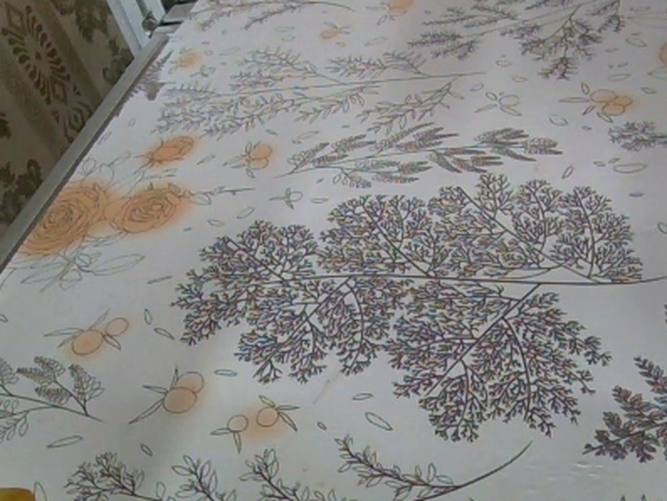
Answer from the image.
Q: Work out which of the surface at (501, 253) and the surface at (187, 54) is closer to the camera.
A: surface at (501, 253)
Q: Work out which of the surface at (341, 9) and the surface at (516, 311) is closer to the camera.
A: surface at (516, 311)
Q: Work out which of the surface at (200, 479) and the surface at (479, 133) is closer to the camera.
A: surface at (200, 479)
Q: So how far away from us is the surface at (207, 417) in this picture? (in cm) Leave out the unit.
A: 19.6
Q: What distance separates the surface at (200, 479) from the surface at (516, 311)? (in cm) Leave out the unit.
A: 10.5
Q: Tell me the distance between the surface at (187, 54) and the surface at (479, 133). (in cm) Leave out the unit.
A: 18.2
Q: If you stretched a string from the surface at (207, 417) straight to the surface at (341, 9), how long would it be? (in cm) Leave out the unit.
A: 25.1
